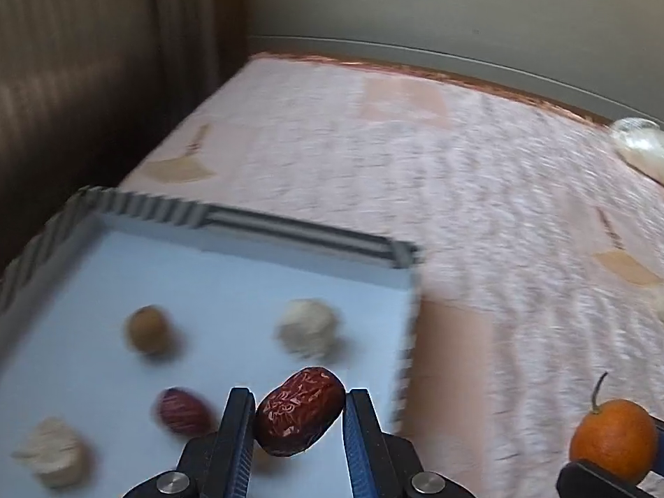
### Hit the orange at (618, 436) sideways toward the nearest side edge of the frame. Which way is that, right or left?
right

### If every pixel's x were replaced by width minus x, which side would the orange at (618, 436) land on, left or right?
left

